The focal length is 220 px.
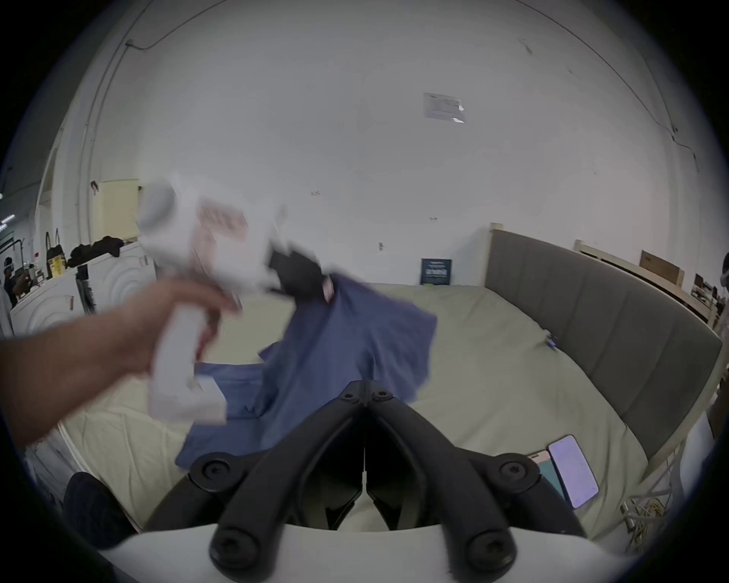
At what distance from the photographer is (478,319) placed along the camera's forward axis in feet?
2.251

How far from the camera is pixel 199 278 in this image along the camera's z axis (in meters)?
0.142

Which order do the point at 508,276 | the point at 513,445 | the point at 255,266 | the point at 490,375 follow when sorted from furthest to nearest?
the point at 508,276 → the point at 490,375 → the point at 513,445 → the point at 255,266

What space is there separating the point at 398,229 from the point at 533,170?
94.0 cm

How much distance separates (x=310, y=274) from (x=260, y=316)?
0.617 m

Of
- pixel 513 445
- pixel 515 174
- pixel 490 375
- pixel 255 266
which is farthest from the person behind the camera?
pixel 515 174

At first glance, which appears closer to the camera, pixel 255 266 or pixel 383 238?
pixel 255 266

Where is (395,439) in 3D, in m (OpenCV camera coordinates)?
(0.011, 0.052, 0.064)

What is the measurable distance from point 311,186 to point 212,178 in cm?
66.0

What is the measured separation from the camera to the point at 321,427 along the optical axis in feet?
0.223

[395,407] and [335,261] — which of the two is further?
[335,261]

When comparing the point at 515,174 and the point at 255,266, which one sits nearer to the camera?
the point at 255,266

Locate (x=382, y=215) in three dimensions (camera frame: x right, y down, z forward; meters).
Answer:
(0.089, -0.389, 1.046)

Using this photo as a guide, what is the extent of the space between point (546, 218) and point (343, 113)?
134.1cm

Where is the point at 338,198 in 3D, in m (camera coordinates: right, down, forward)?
(-0.130, -0.470, 1.020)

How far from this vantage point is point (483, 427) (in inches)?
12.68

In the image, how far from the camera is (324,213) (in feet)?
3.436

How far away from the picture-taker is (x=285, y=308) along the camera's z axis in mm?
808

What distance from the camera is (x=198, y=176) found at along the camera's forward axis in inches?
37.36

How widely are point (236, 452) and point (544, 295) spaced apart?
93.9 centimetres

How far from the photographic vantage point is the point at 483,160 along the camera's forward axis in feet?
2.973

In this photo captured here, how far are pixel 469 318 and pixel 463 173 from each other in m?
0.767

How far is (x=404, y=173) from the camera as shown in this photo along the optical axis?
3.164ft
